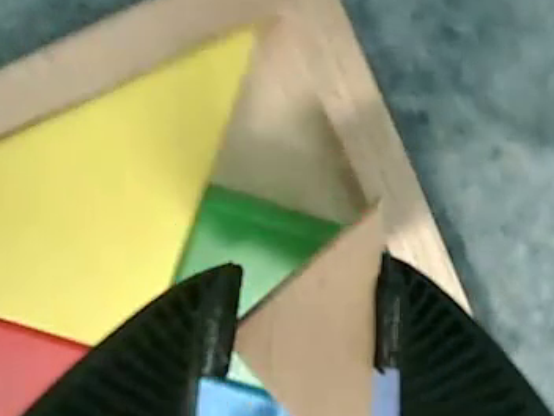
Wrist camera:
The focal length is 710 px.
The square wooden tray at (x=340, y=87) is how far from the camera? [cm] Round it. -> 12cm
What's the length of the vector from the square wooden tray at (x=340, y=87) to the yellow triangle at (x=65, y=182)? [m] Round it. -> 0.05m
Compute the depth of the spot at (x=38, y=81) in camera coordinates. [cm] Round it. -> 12cm
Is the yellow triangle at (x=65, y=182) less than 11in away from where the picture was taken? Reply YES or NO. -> YES
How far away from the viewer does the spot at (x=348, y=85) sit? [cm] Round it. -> 12cm
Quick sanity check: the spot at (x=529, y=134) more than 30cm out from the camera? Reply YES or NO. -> NO
